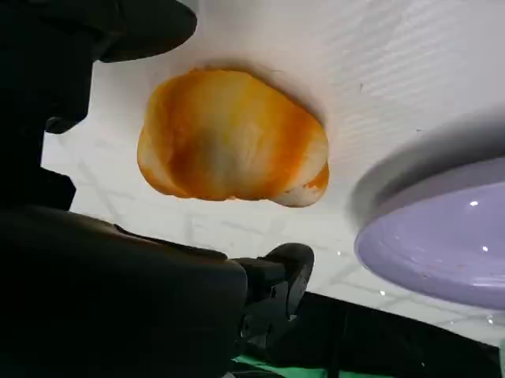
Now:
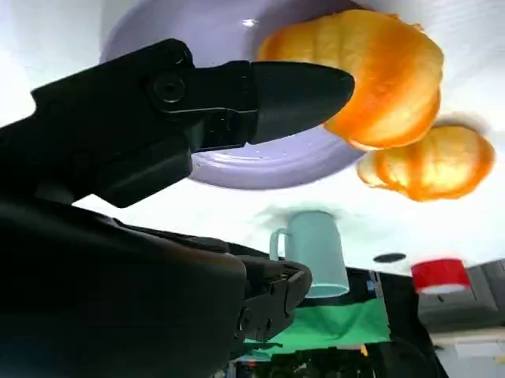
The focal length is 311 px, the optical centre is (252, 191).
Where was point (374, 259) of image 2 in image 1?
out of view
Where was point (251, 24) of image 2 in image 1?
out of view
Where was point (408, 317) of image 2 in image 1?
out of view
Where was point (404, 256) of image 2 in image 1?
out of view
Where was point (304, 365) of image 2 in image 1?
out of view
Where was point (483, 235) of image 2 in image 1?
out of view
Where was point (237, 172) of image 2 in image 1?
[478, 286]
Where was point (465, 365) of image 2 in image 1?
out of view
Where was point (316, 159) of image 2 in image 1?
out of view
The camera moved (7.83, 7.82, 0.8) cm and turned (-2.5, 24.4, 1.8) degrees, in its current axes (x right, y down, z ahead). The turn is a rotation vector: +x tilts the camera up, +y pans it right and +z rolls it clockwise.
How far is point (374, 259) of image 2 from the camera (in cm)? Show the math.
Same point in image 1: out of view, so can't triangulate
Depth by eye ~ 56.7 cm
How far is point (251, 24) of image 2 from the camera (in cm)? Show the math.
Same point in image 1: out of view, so can't triangulate
Depth by eye ~ 18.0 cm
